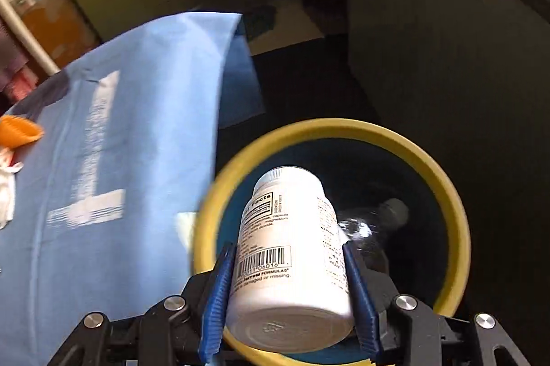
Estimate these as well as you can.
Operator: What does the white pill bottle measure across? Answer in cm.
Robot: 4.0
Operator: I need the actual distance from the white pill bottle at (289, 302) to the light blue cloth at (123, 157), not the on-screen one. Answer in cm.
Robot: 22.2
